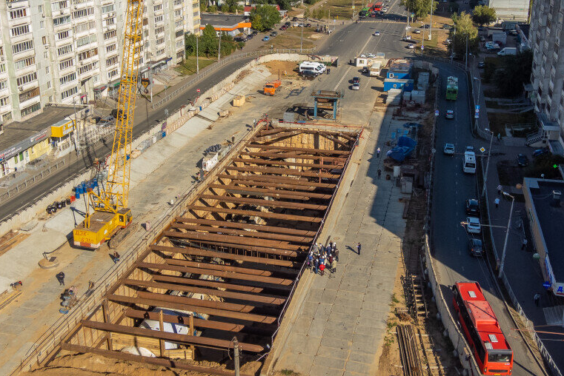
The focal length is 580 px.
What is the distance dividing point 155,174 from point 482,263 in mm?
35843

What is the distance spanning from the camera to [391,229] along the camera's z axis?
53.9 metres

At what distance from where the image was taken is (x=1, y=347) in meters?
38.6

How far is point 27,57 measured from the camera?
71.5m

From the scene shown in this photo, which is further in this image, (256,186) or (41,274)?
(256,186)

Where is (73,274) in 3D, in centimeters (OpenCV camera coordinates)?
(-1661, 689, 4703)

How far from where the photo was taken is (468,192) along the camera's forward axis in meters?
62.1

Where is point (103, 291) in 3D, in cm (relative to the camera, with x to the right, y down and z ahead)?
(-1351, 779, 4483)

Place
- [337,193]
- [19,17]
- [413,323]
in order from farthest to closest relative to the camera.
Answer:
1. [19,17]
2. [337,193]
3. [413,323]

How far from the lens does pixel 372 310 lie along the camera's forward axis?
42.4 m

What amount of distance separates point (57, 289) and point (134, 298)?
5930mm

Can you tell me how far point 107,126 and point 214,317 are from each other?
36847 mm

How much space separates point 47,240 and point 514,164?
168ft

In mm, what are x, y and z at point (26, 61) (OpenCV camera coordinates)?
(-31606, -15619, 71498)

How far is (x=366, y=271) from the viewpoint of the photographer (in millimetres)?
47283

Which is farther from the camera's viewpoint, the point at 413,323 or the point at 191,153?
the point at 191,153

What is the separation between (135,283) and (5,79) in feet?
122

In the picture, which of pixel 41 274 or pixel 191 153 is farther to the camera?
pixel 191 153

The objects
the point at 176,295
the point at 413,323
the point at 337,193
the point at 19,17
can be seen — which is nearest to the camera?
the point at 413,323

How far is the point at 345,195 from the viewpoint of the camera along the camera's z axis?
61.0 meters

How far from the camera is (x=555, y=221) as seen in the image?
164ft

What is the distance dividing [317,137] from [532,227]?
111 feet

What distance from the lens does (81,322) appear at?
41708 mm
